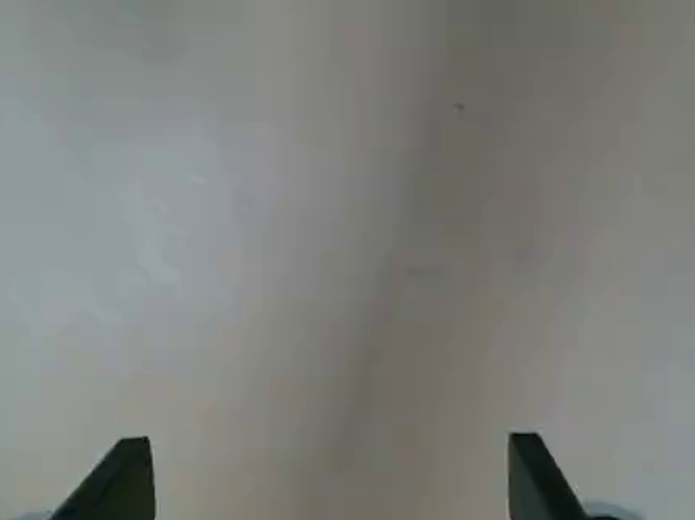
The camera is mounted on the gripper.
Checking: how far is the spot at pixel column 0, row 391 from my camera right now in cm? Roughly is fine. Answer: 52 centimetres.
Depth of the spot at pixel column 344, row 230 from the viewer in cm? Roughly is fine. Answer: 42 centimetres.
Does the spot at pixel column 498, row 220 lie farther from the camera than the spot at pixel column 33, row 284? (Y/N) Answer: N.
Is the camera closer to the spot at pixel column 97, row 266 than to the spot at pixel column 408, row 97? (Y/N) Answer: N.
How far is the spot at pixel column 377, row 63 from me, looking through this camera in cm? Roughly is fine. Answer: 39 centimetres.
